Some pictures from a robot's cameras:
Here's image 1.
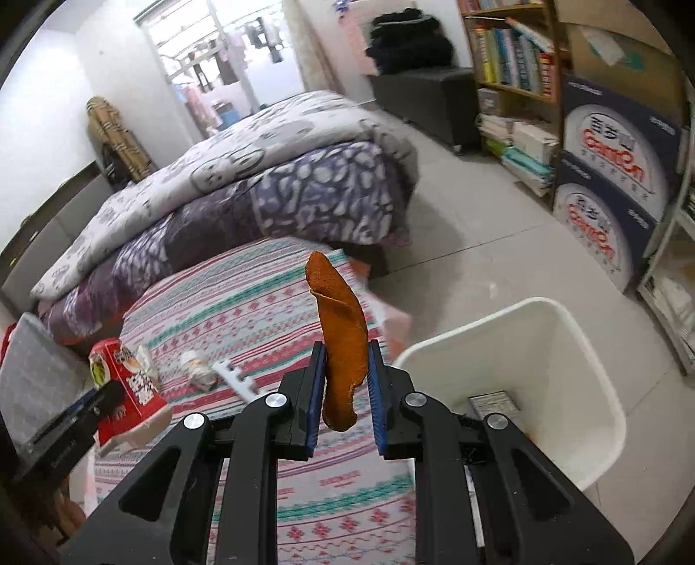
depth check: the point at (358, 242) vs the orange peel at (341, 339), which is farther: The point at (358, 242).
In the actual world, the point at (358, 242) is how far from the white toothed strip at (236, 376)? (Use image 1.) About 32.2 centimetres.
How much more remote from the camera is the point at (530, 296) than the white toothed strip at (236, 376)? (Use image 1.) About 24.5 centimetres.
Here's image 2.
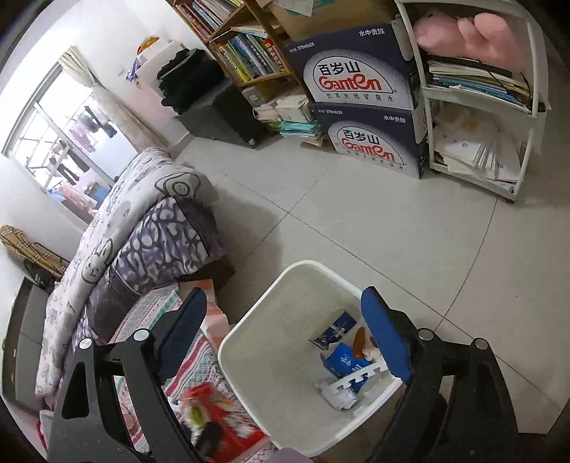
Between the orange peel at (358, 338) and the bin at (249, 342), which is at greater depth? The orange peel.
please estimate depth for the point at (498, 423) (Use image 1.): About 6.2 centimetres.
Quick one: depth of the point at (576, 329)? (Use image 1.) About 21.5 centimetres.
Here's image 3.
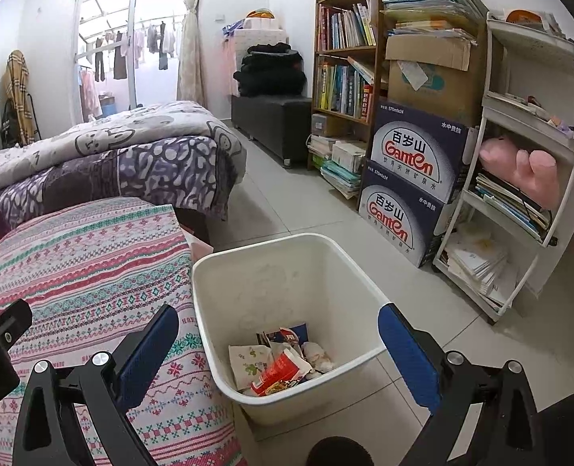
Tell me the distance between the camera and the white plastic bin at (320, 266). About 40.8 centimetres.
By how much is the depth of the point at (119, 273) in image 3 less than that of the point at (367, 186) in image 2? 37.9 centimetres.
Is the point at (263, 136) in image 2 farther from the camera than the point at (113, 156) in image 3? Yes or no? Yes.
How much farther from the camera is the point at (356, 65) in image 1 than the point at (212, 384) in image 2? 148.5 centimetres.
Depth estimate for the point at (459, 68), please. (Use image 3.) About 40.6 centimetres.
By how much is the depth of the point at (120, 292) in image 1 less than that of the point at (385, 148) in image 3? 20.0 centimetres.
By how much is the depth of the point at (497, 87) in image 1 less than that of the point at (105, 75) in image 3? 147.9 centimetres.
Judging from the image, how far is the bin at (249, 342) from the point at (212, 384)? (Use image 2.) About 9.7 centimetres.
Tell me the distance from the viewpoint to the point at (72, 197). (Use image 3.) About 46.8 centimetres.
